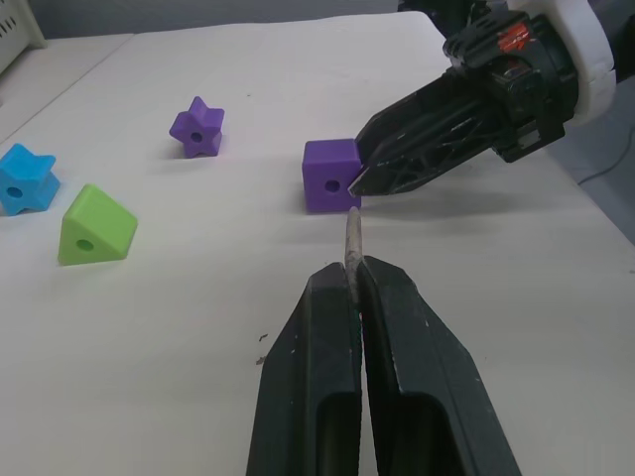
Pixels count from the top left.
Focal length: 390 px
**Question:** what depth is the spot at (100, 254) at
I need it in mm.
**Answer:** I'd estimate 193 mm.

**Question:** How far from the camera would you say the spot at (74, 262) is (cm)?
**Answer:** Maybe 19 cm.

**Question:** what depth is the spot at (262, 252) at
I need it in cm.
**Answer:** 19 cm or so.

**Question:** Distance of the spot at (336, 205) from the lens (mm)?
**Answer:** Close to 209 mm.

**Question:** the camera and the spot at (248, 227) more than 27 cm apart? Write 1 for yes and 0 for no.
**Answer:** 0

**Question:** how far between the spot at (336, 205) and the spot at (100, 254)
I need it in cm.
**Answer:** That's roughly 12 cm.

